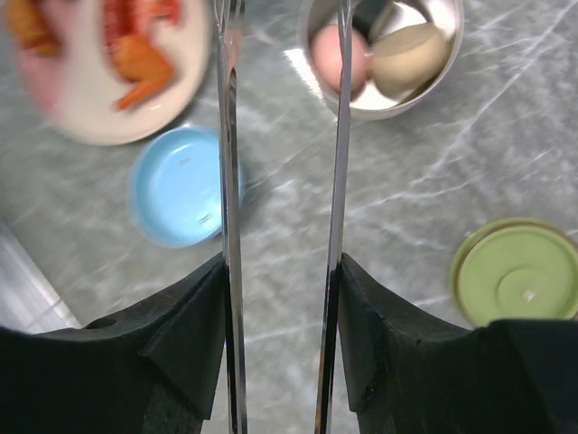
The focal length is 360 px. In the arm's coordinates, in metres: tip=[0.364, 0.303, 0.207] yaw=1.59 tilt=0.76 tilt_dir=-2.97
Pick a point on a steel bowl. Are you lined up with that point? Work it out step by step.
Steel bowl: pixel (446, 18)
Going straight down, the gripper lands at: (323, 208)
Offset right in the picture ~ 0.097 m
Offset up in the picture ~ 0.151 m
Picture right, in the arm's axes = (cos(yaw), sin(yaw)) = (cos(1.59), sin(1.59)) = (-0.019, 1.000)
Picture up, in the arm's axes = (-sin(yaw), cos(yaw)) = (-1.000, -0.019)
Move = offset right * picture right + offset up * picture up = 0.097 * (-0.019, 1.000) + 0.151 * (-1.000, -0.019) = (-0.153, 0.094) m
Goal = tip + move = (0.364, 0.303) + (-0.153, 0.094) = (0.211, 0.397) m
Length of the move = sqrt((-0.153)**2 + 0.094**2) = 0.180 m
Lined up (within 0.02 m)? 0.180 >= 0.02, so no
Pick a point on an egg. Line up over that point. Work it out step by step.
Egg: pixel (326, 51)
Going straight down, the gripper lands at: (323, 208)
Offset right in the picture ~ 0.006 m
Offset up in the picture ~ 0.130 m
Picture right, in the arm's axes = (cos(yaw), sin(yaw)) = (cos(1.59), sin(1.59)) = (-0.019, 1.000)
Picture up, in the arm's axes = (-sin(yaw), cos(yaw)) = (-1.000, -0.019)
Move = offset right * picture right + offset up * picture up = 0.006 * (-0.019, 1.000) + 0.130 * (-1.000, -0.019) = (-0.130, 0.004) m
Goal = tip + move = (0.364, 0.303) + (-0.130, 0.004) = (0.234, 0.307) m
Length of the move = sqrt((-0.130)**2 + 0.004**2) = 0.130 m
Lined up before the move (within 0.02 m)? 0.130 >= 0.02, so no
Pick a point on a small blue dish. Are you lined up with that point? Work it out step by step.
Small blue dish: pixel (175, 181)
Going straight down, the gripper lands at: (323, 208)
Offset right in the picture ~ -0.147 m
Offset up in the picture ~ 0.027 m
Picture right, in the arm's axes = (cos(yaw), sin(yaw)) = (cos(1.59), sin(1.59)) = (-0.019, 1.000)
Picture up, in the arm's axes = (-sin(yaw), cos(yaw)) = (-1.000, -0.019)
Move = offset right * picture right + offset up * picture up = -0.147 * (-0.019, 1.000) + 0.027 * (-1.000, -0.019) = (-0.024, -0.148) m
Goal = tip + move = (0.364, 0.303) + (-0.024, -0.148) = (0.340, 0.155) m
Length of the move = sqrt((-0.024)**2 + (-0.148)**2) = 0.150 m
Lined up (within 0.02 m)? 0.150 >= 0.02, so no
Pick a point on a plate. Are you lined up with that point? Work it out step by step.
Plate: pixel (73, 88)
Going straight down, the gripper lands at: (323, 208)
Offset right in the picture ~ -0.256 m
Offset up in the picture ~ 0.123 m
Picture right, in the arm's axes = (cos(yaw), sin(yaw)) = (cos(1.59), sin(1.59)) = (-0.019, 1.000)
Picture up, in the arm's axes = (-sin(yaw), cos(yaw)) = (-1.000, -0.019)
Move = offset right * picture right + offset up * picture up = -0.256 * (-0.019, 1.000) + 0.123 * (-1.000, -0.019) = (-0.118, -0.258) m
Goal = tip + move = (0.364, 0.303) + (-0.118, -0.258) = (0.246, 0.045) m
Length of the move = sqrt((-0.118)**2 + (-0.258)**2) = 0.284 m
Lined up (within 0.02 m)? 0.284 >= 0.02, so no
